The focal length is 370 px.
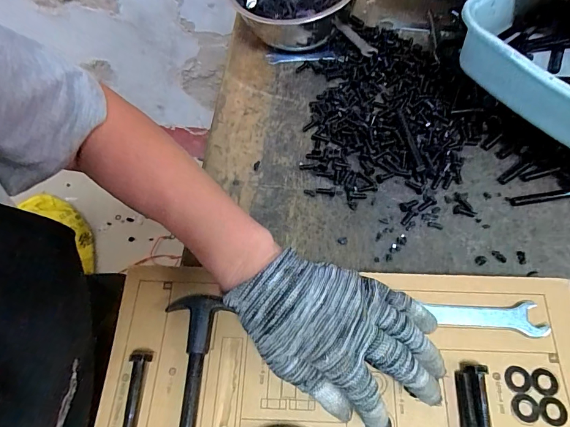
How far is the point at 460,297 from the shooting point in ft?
1.013

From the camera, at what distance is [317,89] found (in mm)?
465

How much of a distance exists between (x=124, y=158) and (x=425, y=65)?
1.249ft

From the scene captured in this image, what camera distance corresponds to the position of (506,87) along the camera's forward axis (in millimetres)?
362

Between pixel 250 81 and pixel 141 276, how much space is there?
11.03 inches

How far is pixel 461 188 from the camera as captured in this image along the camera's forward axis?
396 millimetres

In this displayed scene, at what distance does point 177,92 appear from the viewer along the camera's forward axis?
1.029m

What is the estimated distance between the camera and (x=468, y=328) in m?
0.298

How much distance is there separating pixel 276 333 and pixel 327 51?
1.262 feet

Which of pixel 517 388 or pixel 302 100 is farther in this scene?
pixel 302 100

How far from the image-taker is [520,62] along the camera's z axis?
328 mm

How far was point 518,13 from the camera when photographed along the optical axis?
437mm

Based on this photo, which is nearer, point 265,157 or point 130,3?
point 265,157

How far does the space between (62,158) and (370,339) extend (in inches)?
10.31

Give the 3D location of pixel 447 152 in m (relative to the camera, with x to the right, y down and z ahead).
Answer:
(0.182, -0.069, 0.407)

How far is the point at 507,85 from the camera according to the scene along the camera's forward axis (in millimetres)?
359

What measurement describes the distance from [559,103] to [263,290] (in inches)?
12.22

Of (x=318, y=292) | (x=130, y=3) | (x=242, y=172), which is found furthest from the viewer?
(x=130, y=3)

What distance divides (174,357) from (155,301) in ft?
0.159

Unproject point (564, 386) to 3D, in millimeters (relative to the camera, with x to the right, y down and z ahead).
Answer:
(216, 134, 280)

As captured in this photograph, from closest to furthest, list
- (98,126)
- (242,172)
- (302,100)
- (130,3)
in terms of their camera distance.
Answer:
(98,126), (242,172), (302,100), (130,3)

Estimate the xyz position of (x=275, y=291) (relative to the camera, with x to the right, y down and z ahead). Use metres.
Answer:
(-0.007, 0.054, 0.258)

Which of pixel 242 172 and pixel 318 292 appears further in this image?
pixel 242 172
